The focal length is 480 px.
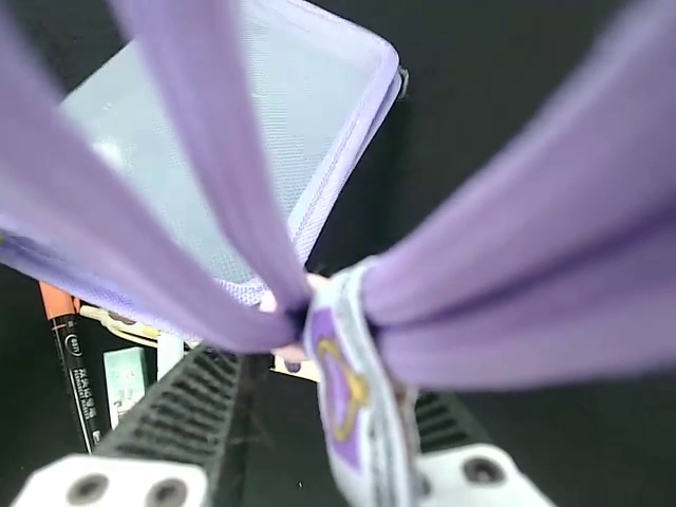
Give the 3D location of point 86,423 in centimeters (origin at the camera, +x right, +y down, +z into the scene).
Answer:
(-11.8, 8.3, 23.1)

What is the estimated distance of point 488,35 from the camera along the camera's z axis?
1.007 ft

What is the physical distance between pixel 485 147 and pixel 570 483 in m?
0.193

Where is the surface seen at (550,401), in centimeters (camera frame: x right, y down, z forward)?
(12.1, 8.4, 26.6)

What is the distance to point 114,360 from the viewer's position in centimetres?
23.8

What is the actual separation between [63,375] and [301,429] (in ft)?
0.395

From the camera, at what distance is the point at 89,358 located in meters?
0.238

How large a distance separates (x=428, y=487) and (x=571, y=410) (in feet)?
0.761

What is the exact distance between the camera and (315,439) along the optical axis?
0.248 metres

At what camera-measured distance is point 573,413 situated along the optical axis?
0.266m

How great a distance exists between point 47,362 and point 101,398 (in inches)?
1.30

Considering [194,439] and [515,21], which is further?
[515,21]

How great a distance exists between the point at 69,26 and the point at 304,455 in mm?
270

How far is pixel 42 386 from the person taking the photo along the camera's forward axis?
0.769ft

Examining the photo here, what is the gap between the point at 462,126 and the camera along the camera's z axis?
292 mm

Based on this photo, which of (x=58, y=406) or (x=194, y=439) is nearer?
(x=194, y=439)

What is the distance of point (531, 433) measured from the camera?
0.260 meters

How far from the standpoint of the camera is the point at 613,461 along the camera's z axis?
0.864 feet

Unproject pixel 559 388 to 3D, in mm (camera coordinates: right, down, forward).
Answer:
(127, 77, 268)

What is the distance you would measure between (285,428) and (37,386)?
0.123 meters
